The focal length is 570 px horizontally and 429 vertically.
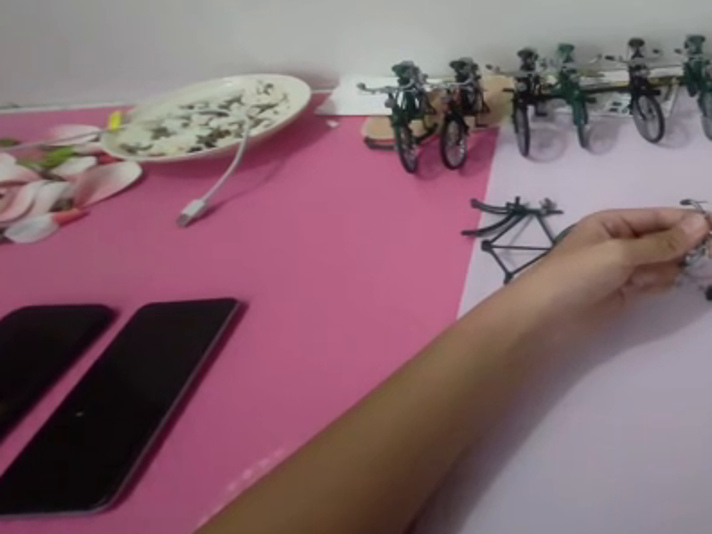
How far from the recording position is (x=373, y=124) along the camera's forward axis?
658 millimetres

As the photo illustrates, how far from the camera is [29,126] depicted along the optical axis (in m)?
0.94

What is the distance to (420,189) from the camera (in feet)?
1.83

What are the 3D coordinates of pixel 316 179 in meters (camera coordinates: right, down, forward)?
(-0.042, -0.113, 0.627)

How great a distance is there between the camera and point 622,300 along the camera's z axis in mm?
359

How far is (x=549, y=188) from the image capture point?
493 mm

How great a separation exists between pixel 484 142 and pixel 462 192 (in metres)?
0.09

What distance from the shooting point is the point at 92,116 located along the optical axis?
92.0 cm

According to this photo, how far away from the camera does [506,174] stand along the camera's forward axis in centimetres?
53.0

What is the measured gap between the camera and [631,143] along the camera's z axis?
49.5 centimetres

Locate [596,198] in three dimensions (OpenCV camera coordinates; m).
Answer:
(0.192, -0.067, 0.465)

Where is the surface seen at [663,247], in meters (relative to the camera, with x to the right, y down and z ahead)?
(0.165, -0.005, 0.301)

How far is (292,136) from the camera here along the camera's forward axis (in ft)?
2.30
